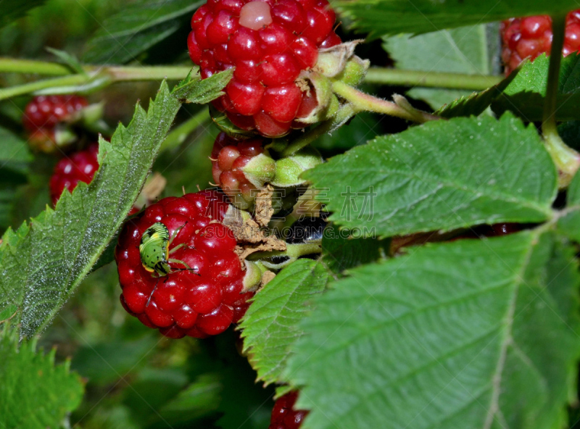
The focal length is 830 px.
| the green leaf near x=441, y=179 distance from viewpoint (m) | 0.096 |
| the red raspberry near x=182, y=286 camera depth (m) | 0.112 |
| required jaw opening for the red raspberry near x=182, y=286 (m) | 0.019 |
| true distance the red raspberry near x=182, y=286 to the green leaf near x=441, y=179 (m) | 0.038 |
